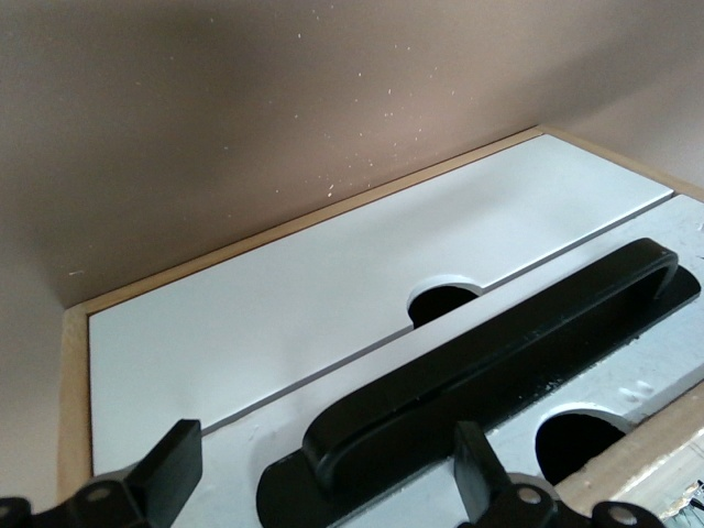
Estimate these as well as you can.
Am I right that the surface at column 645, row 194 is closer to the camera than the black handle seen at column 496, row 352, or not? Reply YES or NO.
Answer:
NO
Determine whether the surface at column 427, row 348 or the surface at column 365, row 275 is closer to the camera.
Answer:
surface at column 427, row 348
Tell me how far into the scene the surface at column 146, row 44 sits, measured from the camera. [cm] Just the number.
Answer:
18.2
